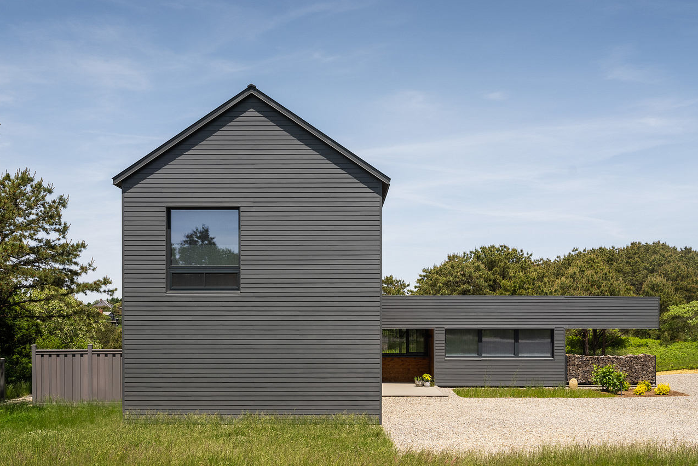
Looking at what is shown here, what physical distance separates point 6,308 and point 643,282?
150 ft

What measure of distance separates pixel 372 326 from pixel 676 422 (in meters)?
7.84

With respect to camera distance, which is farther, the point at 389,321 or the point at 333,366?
the point at 389,321

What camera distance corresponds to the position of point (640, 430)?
12.2 m

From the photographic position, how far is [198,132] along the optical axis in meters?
12.4

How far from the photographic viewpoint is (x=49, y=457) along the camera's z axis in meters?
7.80

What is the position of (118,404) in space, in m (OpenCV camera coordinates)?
(-5.64, 4.19, 13.46)

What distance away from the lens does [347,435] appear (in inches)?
405

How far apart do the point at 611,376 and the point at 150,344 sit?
14263mm

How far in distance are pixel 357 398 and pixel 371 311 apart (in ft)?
6.20

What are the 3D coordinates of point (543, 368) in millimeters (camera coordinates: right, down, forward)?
(6706, 4656, 19035)

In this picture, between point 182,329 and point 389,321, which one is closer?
point 182,329

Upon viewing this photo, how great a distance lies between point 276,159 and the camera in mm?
12399

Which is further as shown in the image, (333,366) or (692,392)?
(692,392)

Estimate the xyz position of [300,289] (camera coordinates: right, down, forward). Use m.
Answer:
(-1.07, 1.25, 12.15)

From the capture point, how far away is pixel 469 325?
1902cm

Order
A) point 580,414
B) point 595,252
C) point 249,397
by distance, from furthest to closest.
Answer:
point 595,252
point 580,414
point 249,397

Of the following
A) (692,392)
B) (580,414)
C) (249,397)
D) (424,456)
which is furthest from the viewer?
(692,392)

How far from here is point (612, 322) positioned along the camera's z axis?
19.5 metres

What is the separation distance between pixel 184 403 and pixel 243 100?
22.4 ft

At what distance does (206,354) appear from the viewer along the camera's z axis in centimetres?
1205

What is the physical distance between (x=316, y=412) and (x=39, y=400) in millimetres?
7425

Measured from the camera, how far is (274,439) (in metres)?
9.69
